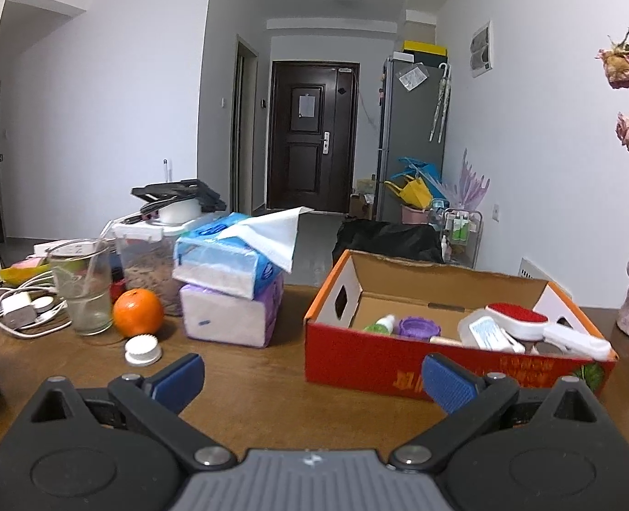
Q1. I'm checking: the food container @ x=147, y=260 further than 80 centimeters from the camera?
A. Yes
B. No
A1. B

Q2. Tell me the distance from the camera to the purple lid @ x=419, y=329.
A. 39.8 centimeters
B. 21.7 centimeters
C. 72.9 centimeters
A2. A

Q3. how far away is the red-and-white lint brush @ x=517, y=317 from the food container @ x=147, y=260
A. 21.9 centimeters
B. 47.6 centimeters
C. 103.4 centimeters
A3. B

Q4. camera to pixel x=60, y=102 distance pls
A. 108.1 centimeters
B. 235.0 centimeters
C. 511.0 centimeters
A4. B

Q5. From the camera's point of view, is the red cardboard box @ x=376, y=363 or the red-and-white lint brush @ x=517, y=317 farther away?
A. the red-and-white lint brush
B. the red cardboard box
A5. A

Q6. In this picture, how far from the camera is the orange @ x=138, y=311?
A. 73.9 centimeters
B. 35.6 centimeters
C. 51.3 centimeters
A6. B

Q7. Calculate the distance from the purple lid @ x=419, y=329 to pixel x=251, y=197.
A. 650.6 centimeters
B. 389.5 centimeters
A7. B

